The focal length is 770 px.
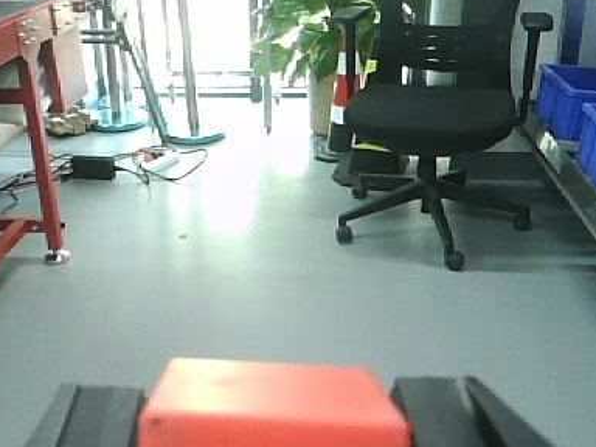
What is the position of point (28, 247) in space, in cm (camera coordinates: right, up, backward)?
(-87.7, -7.7, -246.5)

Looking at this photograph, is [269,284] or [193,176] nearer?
[269,284]

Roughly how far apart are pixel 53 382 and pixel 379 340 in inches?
31.59

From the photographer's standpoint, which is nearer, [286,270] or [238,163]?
[286,270]

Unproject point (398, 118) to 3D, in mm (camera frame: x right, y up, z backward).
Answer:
(283, 297, -2177)

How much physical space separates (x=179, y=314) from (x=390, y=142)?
0.759 meters

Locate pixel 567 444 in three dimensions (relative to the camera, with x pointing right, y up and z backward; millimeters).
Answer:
(545, -449, -1597)

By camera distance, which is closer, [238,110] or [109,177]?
[109,177]

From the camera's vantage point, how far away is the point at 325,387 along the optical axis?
96 mm

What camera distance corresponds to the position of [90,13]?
2618 millimetres

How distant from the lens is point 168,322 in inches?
80.09

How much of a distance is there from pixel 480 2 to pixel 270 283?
114.3 centimetres

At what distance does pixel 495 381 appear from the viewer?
1.790m

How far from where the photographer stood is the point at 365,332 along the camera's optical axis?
1974mm

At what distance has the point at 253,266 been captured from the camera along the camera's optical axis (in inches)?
90.84

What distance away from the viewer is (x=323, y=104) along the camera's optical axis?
3.297 m

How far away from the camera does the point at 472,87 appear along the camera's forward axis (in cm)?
252.4

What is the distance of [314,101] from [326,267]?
1232 millimetres

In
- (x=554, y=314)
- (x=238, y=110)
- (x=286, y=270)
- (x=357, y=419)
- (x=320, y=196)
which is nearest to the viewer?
(x=357, y=419)

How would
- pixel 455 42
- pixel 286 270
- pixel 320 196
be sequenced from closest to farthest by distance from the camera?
pixel 286 270 < pixel 455 42 < pixel 320 196

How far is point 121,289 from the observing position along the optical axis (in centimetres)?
220.1

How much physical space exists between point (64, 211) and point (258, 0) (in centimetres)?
156.2

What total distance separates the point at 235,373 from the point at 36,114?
2211 millimetres
